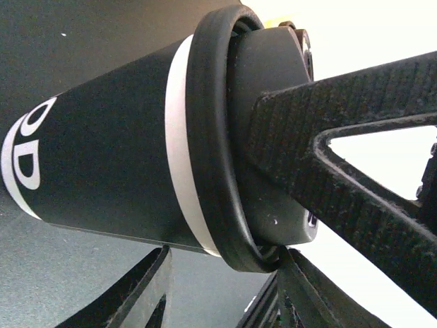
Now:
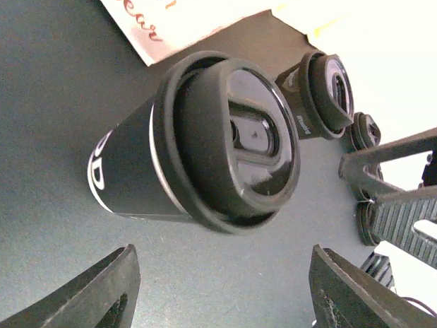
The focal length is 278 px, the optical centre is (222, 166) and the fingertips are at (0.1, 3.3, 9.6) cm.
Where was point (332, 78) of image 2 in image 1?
[305, 53]
